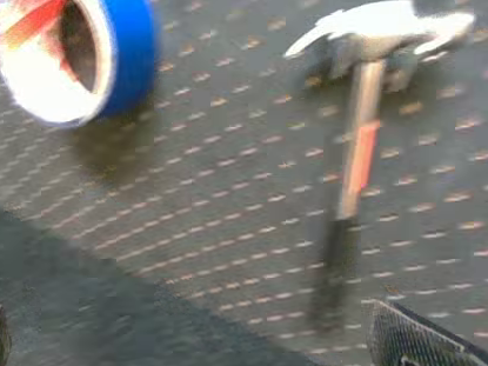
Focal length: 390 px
Q: how much further forward from the jaw tips to the tape roll near (75, 39)
A. 10.2 cm
B. 21.0 cm
C. 5.0 cm
D. 43.3 cm
A: B. 21.0 cm
Q: Compute the lateral displacement of the tape roll near (75, 39) from the center of the fingertips.
A. left 8.3 cm
B. right 8.3 cm
A: A. left 8.3 cm
Q: How far ahead of the fingertips, along the gripper's axis, is the pegboard near (187, 188)?
A. 17.1 cm
B. 24.2 cm
A: A. 17.1 cm
Q: Give the horizontal offset in the image from the fingertips to the pegboard near (187, 188).
A: Left 0.5 cm
Q: Relative to the claw's center line in the wrist camera, how far up or down is the tape roll near (75, 39)?
A. up 4.1 cm
B. down 4.1 cm
A: A. up 4.1 cm
